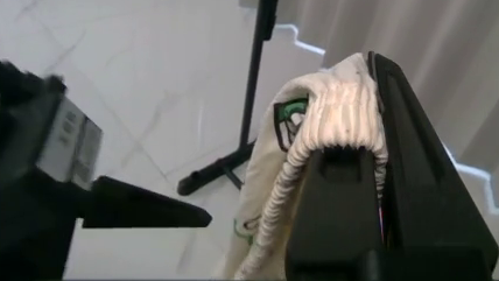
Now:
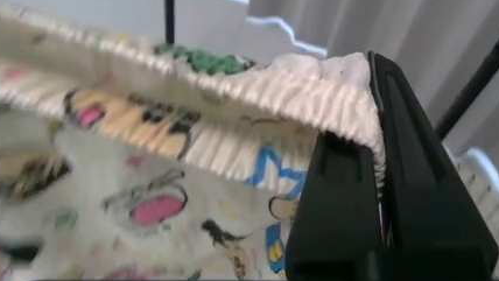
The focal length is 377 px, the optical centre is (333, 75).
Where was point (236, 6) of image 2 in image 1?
[311, 55]
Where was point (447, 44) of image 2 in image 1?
out of view
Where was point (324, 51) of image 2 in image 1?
hidden
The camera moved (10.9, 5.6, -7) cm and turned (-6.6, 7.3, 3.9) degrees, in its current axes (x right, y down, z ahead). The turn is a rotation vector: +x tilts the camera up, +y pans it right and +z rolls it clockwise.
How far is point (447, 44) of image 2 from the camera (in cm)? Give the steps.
In image 1: out of view, so can't triangulate
Estimated depth ≈ 123.3 cm
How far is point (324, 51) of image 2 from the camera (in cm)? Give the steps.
In image 1: hidden, so can't triangulate
Estimated depth ≈ 154.0 cm
